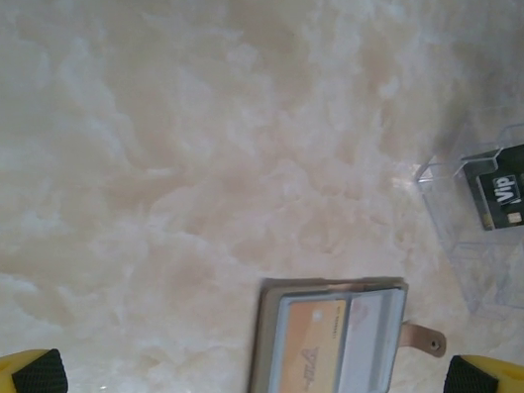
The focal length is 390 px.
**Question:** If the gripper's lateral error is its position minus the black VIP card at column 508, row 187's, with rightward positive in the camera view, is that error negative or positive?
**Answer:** Negative

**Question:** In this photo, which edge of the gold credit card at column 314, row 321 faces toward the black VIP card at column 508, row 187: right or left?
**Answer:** Right

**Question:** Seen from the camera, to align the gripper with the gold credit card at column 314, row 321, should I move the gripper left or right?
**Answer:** Right

